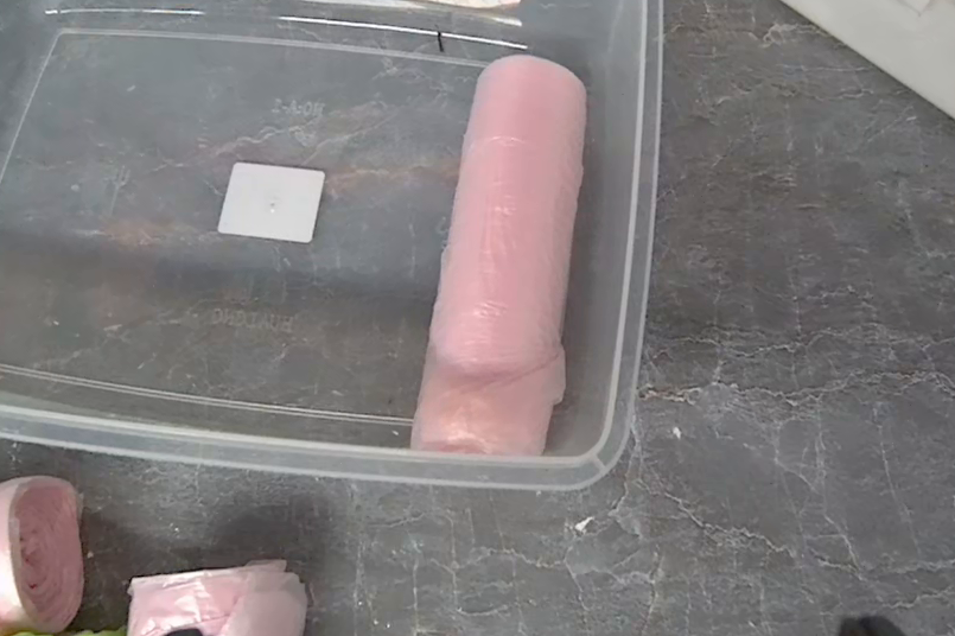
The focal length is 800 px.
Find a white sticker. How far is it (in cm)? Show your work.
Position in the image: (271, 203)
Opposite edges: (226, 196), (318, 207)
Size in pixels = sqrt((318 - 226)**2 + (207 - 196)**2) = 93 px
Real size ~ 4.0 cm
Distance = focal length * real size / size in pixels = 800 * 4.0 / 93 = 34.4 cm
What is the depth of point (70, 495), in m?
0.29
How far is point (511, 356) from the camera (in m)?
0.27
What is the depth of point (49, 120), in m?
0.36
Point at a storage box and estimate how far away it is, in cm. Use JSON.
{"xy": [89, 25], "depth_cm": 37.6}
